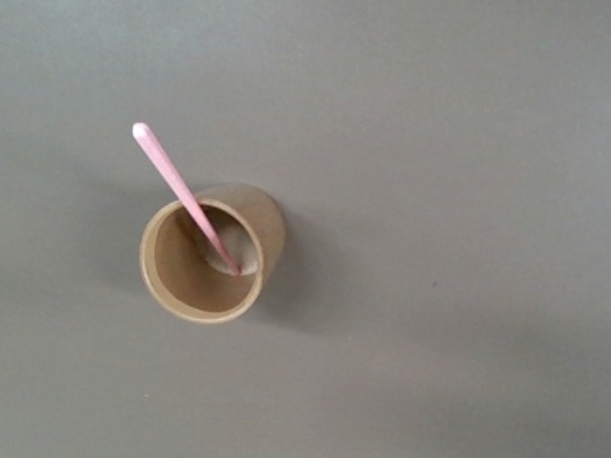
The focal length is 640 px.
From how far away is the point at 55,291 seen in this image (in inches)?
21.89

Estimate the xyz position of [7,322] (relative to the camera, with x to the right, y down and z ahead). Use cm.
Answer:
(-25.6, 8.2, 56.4)

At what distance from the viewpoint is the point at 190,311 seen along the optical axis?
422 mm

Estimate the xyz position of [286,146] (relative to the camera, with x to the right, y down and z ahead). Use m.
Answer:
(-0.015, -0.065, 0.521)

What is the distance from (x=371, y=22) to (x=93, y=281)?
31.1 centimetres

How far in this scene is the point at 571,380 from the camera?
537 mm

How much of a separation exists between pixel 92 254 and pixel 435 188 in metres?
0.290

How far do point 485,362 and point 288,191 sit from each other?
223mm

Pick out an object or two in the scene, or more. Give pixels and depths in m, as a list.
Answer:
- stick [188, 196]: 0.384 m

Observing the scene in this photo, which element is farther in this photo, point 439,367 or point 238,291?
point 439,367

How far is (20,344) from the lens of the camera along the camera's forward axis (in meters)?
0.567

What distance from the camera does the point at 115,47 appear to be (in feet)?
1.699

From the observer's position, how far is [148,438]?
1.885ft

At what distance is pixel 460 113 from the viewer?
0.506 metres

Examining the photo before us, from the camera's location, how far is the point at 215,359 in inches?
21.91

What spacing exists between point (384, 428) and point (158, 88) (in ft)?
1.127
